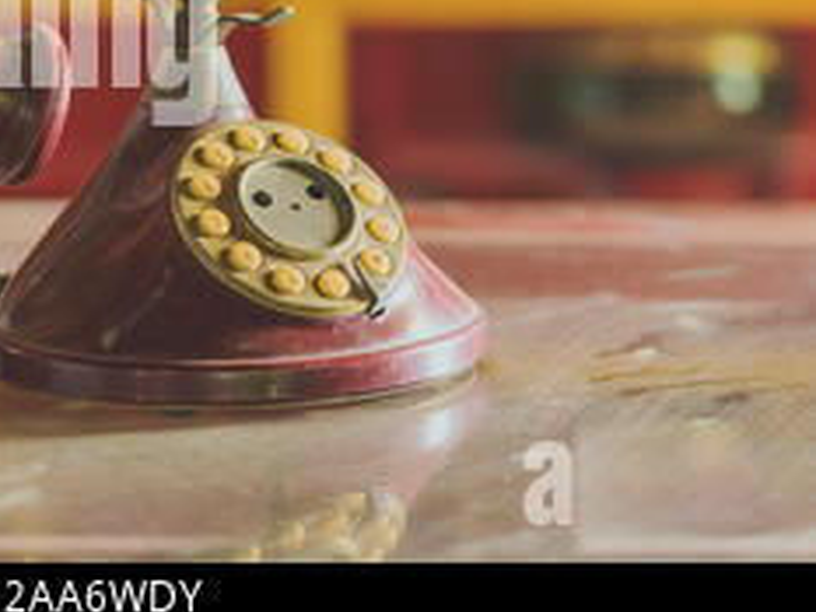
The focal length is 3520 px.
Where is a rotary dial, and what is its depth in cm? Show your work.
Pixel: (288, 222)
Opposite edges: (180, 162), (397, 281)
Apparent size = sqrt((397 - 180)**2 + (281 - 162)**2) = 247 px
True size ~ 8.0 cm
Distance from the camera = focal length * true size / apparent size = 3520 * 8.0 / 247 = 114.0 cm
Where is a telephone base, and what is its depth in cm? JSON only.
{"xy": [260, 354], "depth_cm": 110.4}
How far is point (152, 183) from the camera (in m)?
1.141
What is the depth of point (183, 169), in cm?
114.3
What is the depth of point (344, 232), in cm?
114.1
